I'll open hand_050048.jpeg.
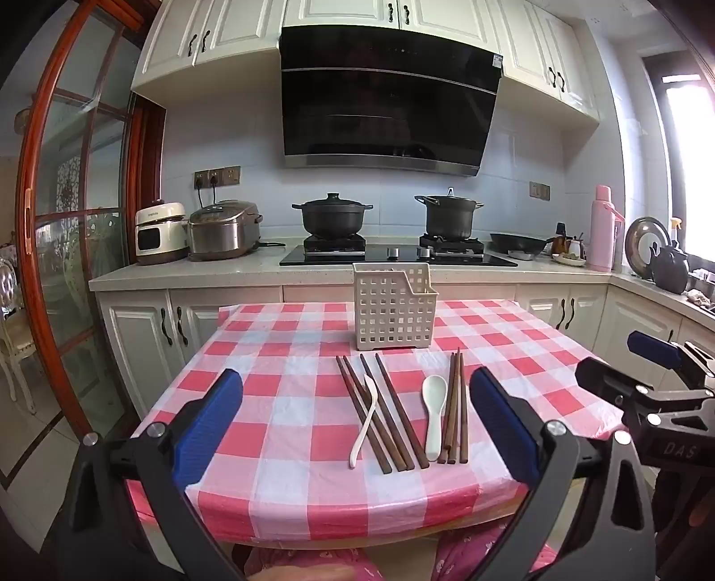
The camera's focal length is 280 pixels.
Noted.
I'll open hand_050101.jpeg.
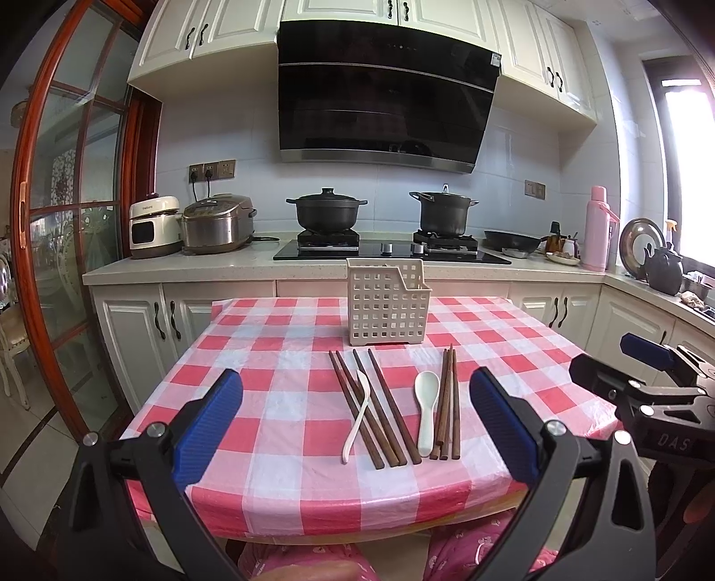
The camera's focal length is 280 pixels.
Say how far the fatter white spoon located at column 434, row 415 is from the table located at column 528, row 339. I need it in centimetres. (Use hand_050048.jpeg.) 36.3cm
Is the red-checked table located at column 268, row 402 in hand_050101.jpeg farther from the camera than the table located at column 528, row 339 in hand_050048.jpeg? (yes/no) No
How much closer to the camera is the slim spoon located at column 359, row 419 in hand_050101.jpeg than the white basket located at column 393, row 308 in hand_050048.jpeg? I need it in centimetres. 17.6cm
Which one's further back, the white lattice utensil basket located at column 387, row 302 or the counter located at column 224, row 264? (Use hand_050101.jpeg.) The counter
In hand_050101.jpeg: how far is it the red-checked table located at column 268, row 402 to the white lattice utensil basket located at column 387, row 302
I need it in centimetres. 25.9cm
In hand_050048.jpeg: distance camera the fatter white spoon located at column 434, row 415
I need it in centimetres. 30.2cm
